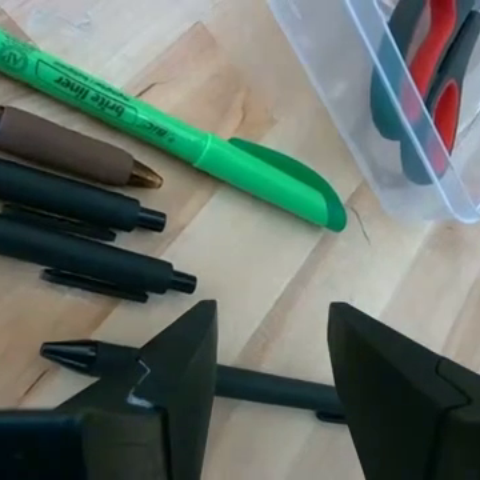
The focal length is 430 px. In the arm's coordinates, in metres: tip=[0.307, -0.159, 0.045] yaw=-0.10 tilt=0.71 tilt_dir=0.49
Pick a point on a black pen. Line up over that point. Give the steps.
Black pen: at (258, 388)
Going straight down, the gripper lands at: (197, 305)
Gap right in the picture: about 0.020 m
Gap up in the picture: about -0.029 m
Picture right, in the arm's axes = (cos(yaw), sin(yaw)) = (cos(-0.10), sin(-0.10)) = (0.995, -0.100)
Picture up, in the arm's axes = (-sin(yaw), cos(yaw)) = (0.100, 0.995)
Move = gap right * picture right + gap up * picture up = 0.020 * (0.995, -0.100) + (-0.029) * (0.100, 0.995) = (0.017, -0.031) m
New position = tip + move = (0.307, -0.159) + (0.017, -0.031) = (0.324, -0.190) m
Length of the move = sqrt(0.017^2 + (-0.031)^2) = 0.035 m
Lined up to begin with (within 0.02 m)? 0.035 >= 0.02, so no
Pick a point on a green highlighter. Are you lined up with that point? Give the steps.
Green highlighter: at (139, 122)
Going straight down, the gripper lands at: (197, 305)
Gap right in the picture: about -0.023 m
Gap up in the picture: about 0.055 m
Picture right, in the arm's axes = (cos(yaw), sin(yaw)) = (cos(-0.10), sin(-0.10)) = (0.995, -0.100)
Picture up, in the arm's axes = (-sin(yaw), cos(yaw)) = (0.100, 0.995)
Move = gap right * picture right + gap up * picture up = -0.023 * (0.995, -0.100) + 0.055 * (0.100, 0.995) = (-0.017, 0.057) m
New position = tip + move = (0.307, -0.159) + (-0.017, 0.057) = (0.290, -0.102) m
Length of the move = sqrt((-0.017)^2 + 0.057^2) = 0.059 m
Lined up (within 0.02 m)? 0.059 >= 0.02, so no
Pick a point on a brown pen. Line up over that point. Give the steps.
Brown pen: at (6, 127)
Going straight down, the gripper lands at: (197, 305)
Gap right in the picture: about -0.058 m
Gap up in the picture: about 0.047 m
Picture right, in the arm's axes = (cos(yaw), sin(yaw)) = (cos(-0.10), sin(-0.10)) = (0.995, -0.100)
Picture up, in the arm's axes = (-sin(yaw), cos(yaw)) = (0.100, 0.995)
Move = gap right * picture right + gap up * picture up = -0.058 * (0.995, -0.100) + 0.047 * (0.100, 0.995) = (-0.053, 0.053) m
New position = tip + move = (0.307, -0.159) + (-0.053, 0.053) = (0.254, -0.106) m
Length of the move = sqrt((-0.053)^2 + 0.053^2) = 0.075 m
Lined up to begin with (within 0.02 m)? 0.075 >= 0.02, so no
